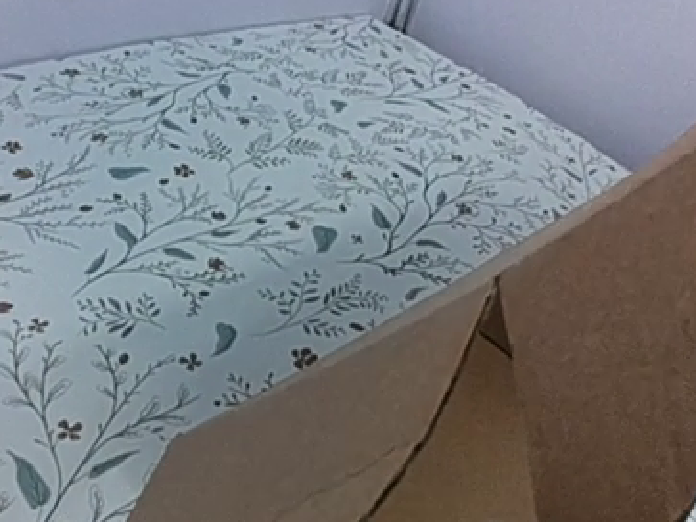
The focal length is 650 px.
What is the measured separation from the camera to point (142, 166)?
19.36 inches

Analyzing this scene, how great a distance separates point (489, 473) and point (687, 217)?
280 mm

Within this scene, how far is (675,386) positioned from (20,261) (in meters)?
0.39

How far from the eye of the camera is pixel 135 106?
560mm

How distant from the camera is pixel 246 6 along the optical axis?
0.75m

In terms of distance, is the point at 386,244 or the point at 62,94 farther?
the point at 62,94

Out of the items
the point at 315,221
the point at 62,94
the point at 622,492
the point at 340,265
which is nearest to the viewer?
the point at 622,492

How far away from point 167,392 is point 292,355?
80 millimetres

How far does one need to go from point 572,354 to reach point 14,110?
0.54 metres

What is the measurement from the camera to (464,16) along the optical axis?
90.1 cm

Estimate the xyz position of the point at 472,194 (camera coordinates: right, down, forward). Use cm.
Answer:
(11.5, -6.0, 59.3)

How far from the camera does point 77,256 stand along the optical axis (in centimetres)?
39.9

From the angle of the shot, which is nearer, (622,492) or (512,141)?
(622,492)

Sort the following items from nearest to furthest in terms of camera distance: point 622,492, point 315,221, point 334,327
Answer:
point 622,492
point 334,327
point 315,221

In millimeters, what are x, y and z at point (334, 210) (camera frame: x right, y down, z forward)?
(-11, -40, 515)

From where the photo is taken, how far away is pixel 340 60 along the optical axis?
2.472 ft

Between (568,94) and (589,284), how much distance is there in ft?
2.66

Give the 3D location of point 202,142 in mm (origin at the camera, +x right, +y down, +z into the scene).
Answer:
(-124, -101, 541)

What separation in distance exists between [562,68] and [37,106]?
65.3 centimetres

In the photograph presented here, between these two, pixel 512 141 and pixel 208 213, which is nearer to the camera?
pixel 208 213

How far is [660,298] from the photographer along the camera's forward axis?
8.6 centimetres

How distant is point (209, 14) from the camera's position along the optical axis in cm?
71.4

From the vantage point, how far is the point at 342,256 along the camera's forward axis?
0.47 metres
